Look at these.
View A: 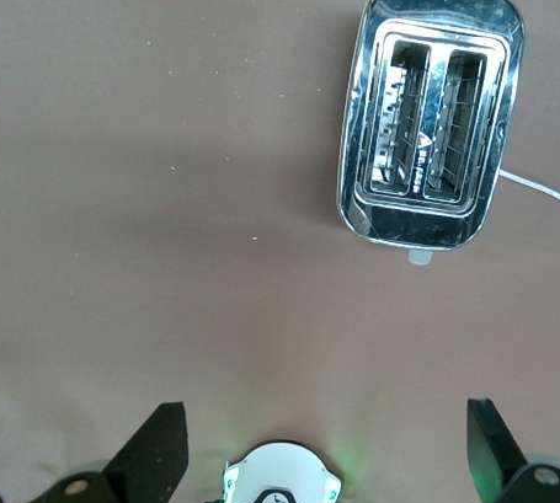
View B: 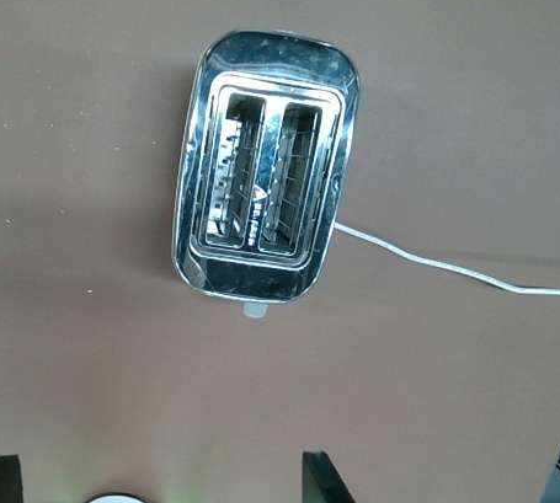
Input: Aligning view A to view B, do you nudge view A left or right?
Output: Left.
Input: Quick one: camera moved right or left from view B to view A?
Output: Left.
